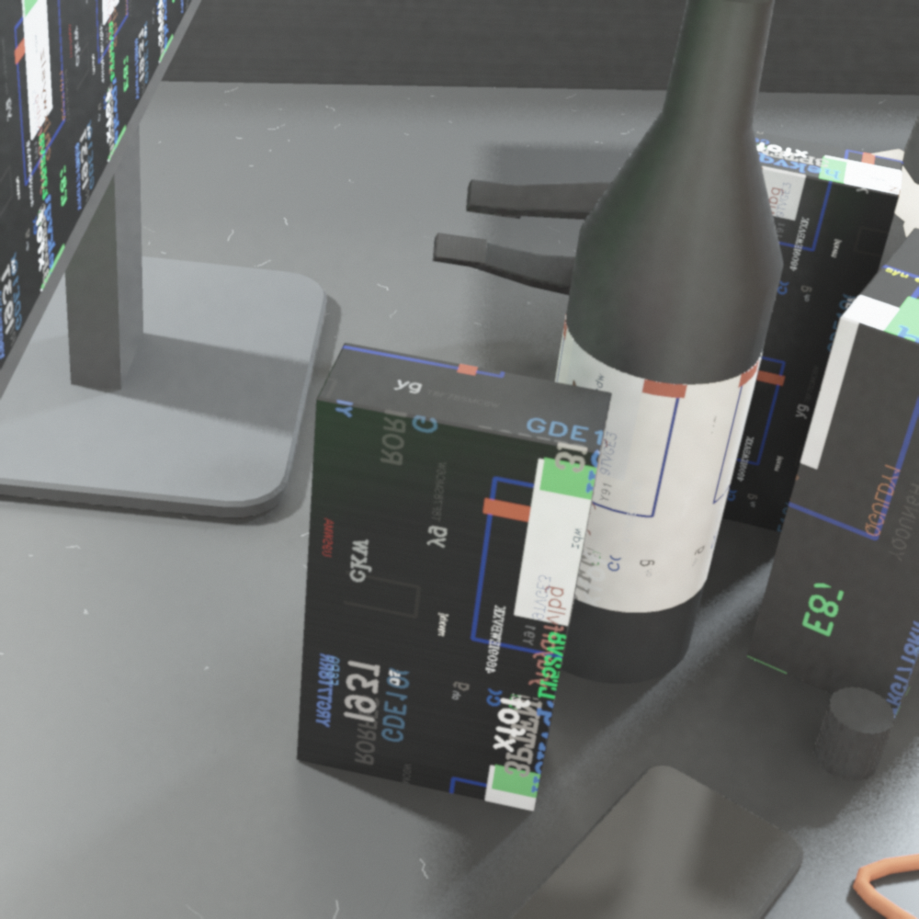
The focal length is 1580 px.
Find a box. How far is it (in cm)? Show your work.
Position in the image: (442, 569)
Edge pixels: (307, 552), (572, 601)
Span in the image = sqrt((572 - 307)^2 + (601 - 552)^2) = 269 px
Physical span: about 9.3 cm
Distance = focal length * physical span / span in the image = 1580 * 9.3 / 269 = 54.6 cm
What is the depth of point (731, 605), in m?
0.71
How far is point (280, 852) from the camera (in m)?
0.57
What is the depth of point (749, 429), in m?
0.73
